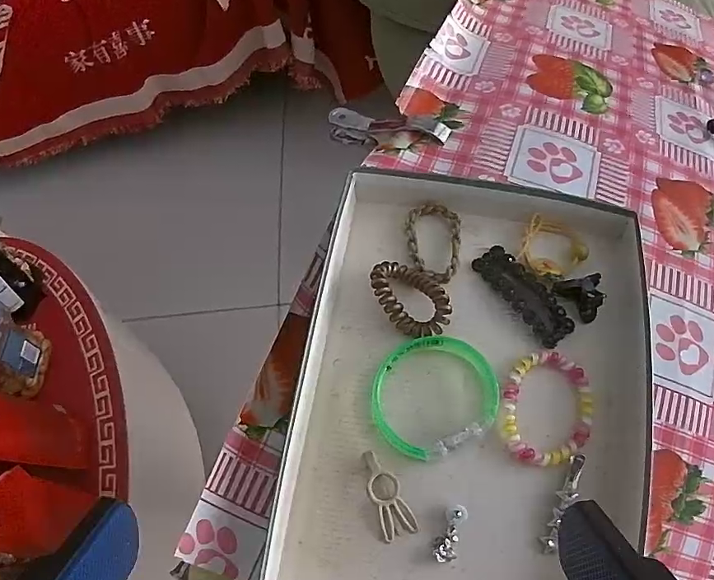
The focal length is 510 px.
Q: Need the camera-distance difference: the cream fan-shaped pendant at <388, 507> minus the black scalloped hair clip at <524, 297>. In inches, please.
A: -2.0 inches
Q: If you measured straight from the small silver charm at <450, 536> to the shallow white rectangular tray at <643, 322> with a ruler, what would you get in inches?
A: 7.2 inches
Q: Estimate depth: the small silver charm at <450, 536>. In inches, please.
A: 10.4 inches
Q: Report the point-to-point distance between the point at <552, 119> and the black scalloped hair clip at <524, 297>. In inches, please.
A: 7.7 inches
